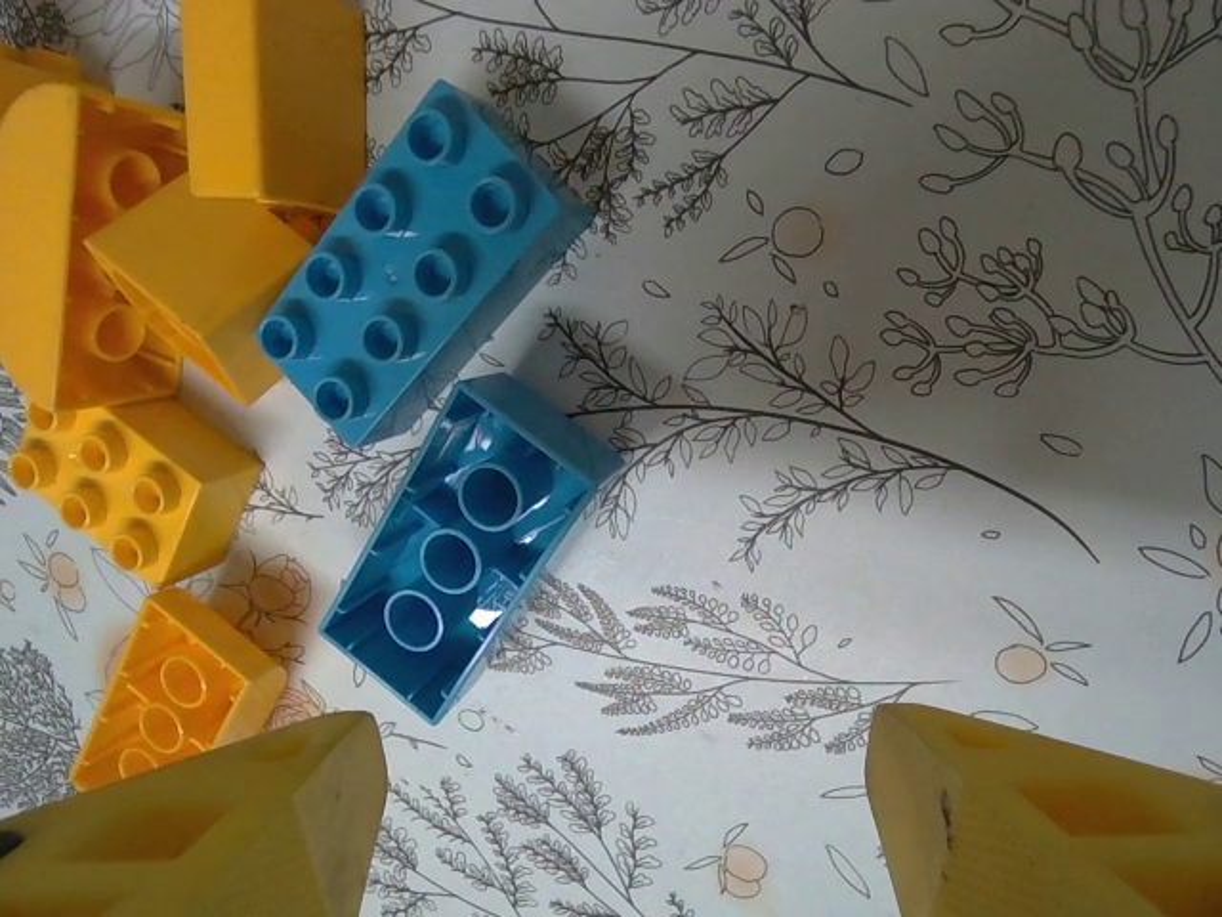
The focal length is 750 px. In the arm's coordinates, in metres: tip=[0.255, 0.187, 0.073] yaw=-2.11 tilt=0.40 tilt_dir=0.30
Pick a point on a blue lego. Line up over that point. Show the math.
Blue lego: pixel (461, 220)
Where the gripper would land: (713, 582)
Gap right in the image ~ -0.041 m
Gap up in the image ~ 0.070 m
Image right, in the arm's axes = (cos(yaw), sin(yaw)) = (cos(-2.11), sin(-2.11)) = (-0.513, -0.858)
Image up, in the arm's axes = (-sin(yaw), cos(yaw)) = (0.858, -0.513)
Move = gap right * image right + gap up * image up = -0.041 * (-0.513, -0.858) + 0.070 * (0.858, -0.513) = (0.081, -0.001) m
Goal = tip + move = (0.255, 0.187) + (0.081, -0.001) = (0.336, 0.186) m
Distance to move = sqrt(0.081**2 + (-0.001)**2) = 0.081 m
Lined up to begin with (within 0.02 m)? 0.081 >= 0.02, so no
